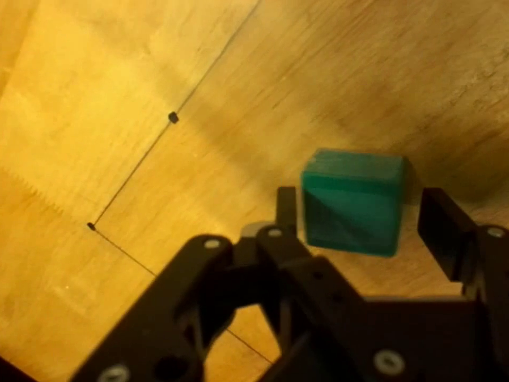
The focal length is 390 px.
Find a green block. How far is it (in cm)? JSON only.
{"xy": [352, 212], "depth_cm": 15.5}
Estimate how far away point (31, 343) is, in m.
0.347
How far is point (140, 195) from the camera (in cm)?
23.1
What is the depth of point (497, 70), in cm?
15.4
